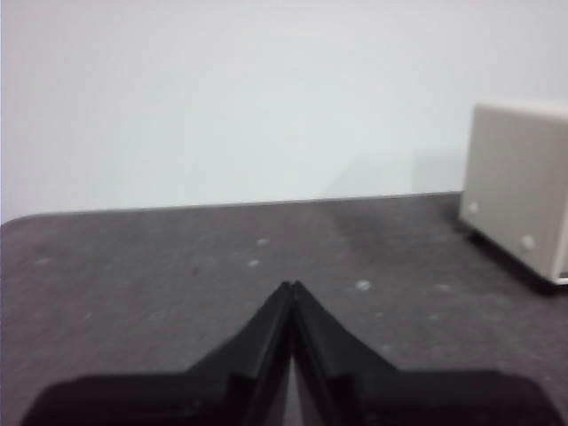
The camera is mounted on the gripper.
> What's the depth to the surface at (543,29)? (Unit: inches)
Around 28.9 in.
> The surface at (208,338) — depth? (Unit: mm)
Roughly 390 mm from the viewpoint.
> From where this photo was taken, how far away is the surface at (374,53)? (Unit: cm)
Around 71.9 cm.
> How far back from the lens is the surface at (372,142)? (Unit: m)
I'd say 0.782 m.
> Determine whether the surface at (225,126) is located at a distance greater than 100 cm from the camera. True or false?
False
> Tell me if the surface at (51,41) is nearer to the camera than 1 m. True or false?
True
